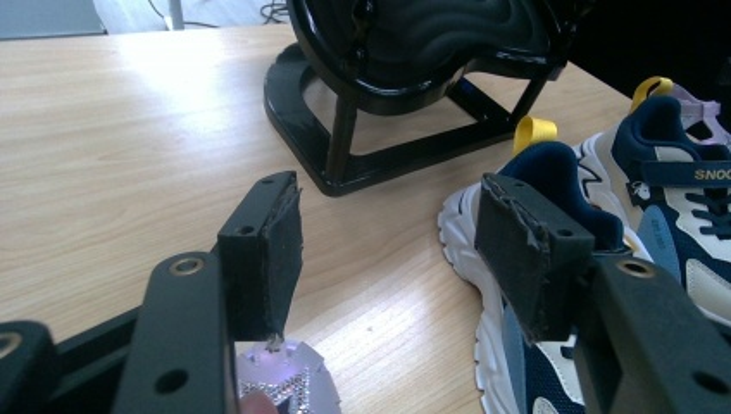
Looking at this photo, what's the depth of the lilac shoe at pixel (281,380), in cm? A rough figure will do. Number only.
17

Looking at this photo, what's the depth of the surface at (726,209), in cm? A rough figure will do. Number only.
30

Looking at this photo, what's the depth of the surface at (195,244), in cm? A rough figure will do. Number only.
26

